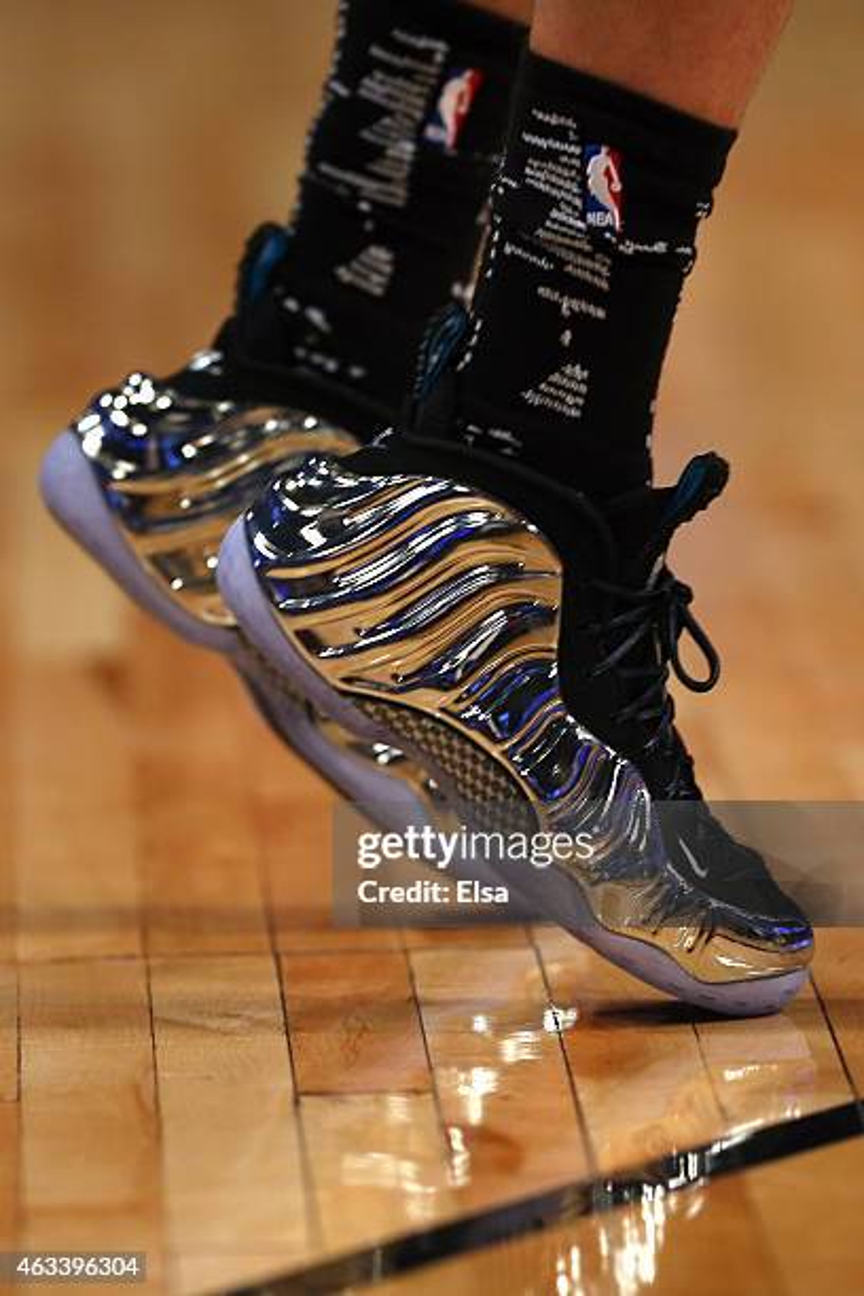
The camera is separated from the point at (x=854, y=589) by 2.3 metres.
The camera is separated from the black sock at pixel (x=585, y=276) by 1.6 metres.
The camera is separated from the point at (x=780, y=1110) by 1.6 metres.
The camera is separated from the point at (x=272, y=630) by 1.6 metres.
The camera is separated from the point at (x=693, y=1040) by 1.6 metres.
